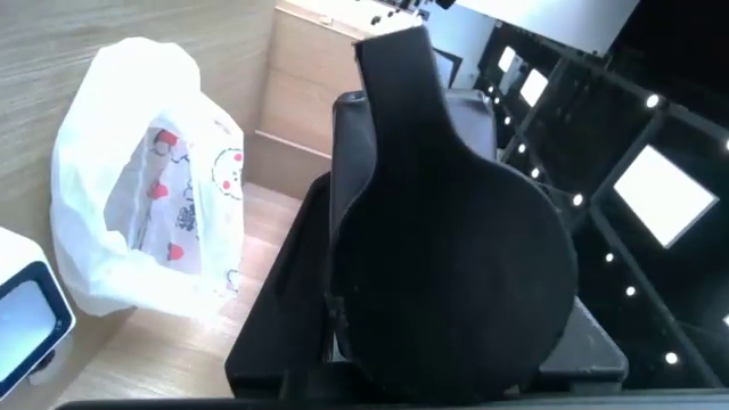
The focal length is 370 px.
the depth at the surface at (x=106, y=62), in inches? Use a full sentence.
Measured from the camera, the surface at (x=106, y=62) is 13.1 in away.
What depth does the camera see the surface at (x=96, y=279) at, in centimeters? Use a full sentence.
The surface at (x=96, y=279) lies at roughly 40.6 cm from the camera.
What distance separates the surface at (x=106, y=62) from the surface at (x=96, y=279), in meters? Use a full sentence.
The surface at (x=106, y=62) and the surface at (x=96, y=279) sit about 0.232 m from each other.
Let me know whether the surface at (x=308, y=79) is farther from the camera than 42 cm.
Yes.
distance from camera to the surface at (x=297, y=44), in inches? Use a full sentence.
Along the camera's viewing axis, the surface at (x=297, y=44) is 30.9 in out.
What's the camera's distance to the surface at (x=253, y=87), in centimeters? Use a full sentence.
The depth of the surface at (x=253, y=87) is 74.9 cm.
